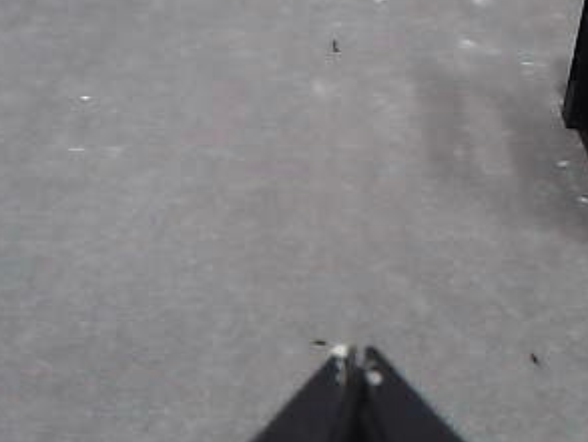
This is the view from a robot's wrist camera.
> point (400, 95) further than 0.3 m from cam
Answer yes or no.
Yes.
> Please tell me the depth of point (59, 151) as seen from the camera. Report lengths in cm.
About 41.0 cm.
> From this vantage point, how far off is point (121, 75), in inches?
About 18.6 in.
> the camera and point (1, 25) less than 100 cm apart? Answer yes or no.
Yes.
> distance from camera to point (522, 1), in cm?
About 57.2 cm.
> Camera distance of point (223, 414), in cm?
About 28.3 cm.
